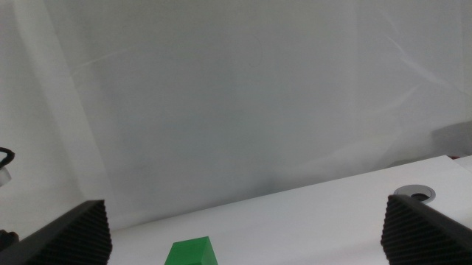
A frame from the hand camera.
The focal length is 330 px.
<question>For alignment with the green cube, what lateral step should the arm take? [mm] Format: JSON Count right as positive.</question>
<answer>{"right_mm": -60}</answer>
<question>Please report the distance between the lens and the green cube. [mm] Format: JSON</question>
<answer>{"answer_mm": 413}</answer>
